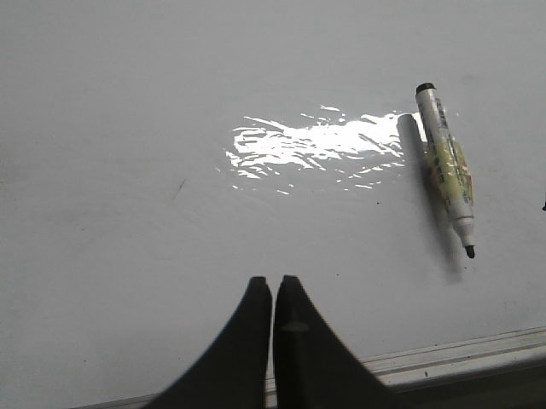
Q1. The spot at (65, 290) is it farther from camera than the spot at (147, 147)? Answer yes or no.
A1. No.

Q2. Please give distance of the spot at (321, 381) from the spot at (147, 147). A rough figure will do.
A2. 10 inches.

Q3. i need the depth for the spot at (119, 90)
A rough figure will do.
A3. 12 inches.

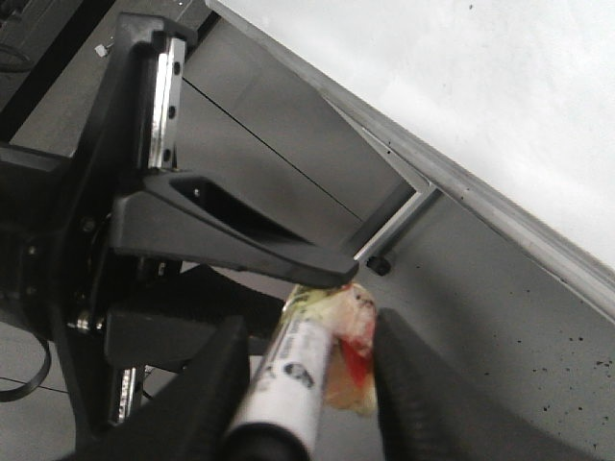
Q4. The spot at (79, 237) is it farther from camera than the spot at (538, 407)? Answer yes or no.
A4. No.

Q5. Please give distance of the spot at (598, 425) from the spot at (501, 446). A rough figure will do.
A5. 44 inches.

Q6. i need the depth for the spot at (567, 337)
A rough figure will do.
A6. 41 inches.

